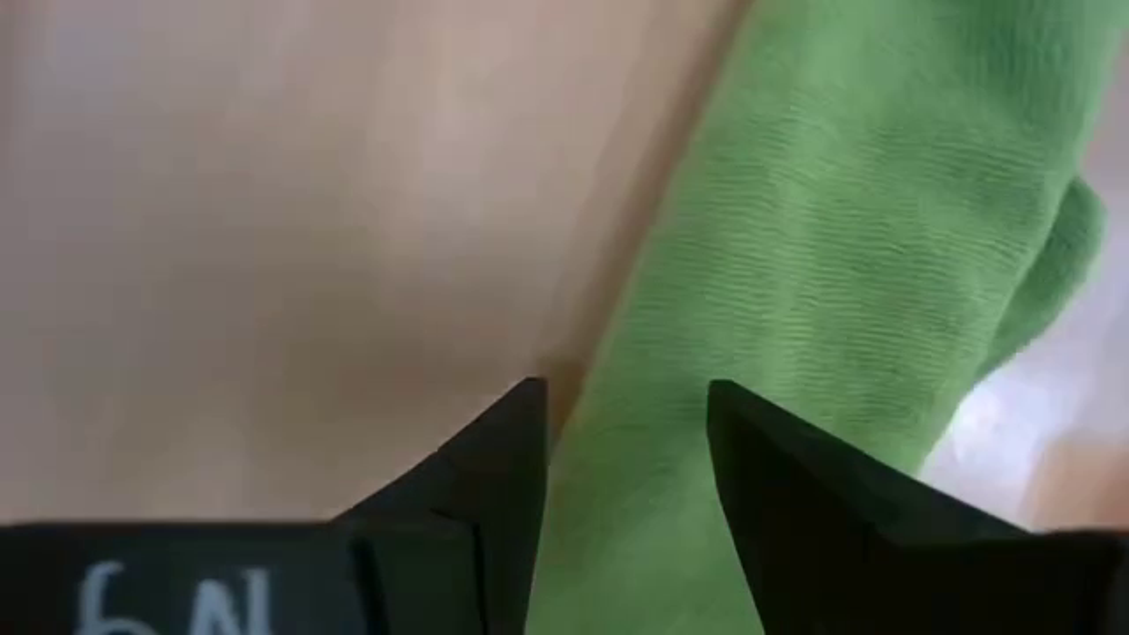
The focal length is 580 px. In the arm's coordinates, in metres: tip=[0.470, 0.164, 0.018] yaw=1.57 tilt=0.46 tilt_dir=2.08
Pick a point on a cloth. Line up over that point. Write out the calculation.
Cloth: at (829, 263)
Where the gripper would land: (597, 402)
Offset right in the image ≈ 0.050 m
Offset up in the image ≈ 0.029 m
Image right, in the arm's axes = (cos(yaw), sin(yaw)) = (cos(1.57), sin(1.57)) = (0.001, 1.000)
Image up, in the arm's axes = (-sin(yaw), cos(yaw)) = (-1.000, 0.001)
Move = offset right · image right + offset up · image up = 0.050 · (0.001, 1.000) + 0.029 · (-1.000, 0.001) = (-0.029, 0.050) m
Goal = tip + move = (0.470, 0.164) + (-0.029, 0.050) = (0.441, 0.214) m
Length of the move = √((-0.029)² + 0.050²) = 0.058 m
Lined up to begin with (within 0.02 m)? 0.058 ≥ 0.02, so no
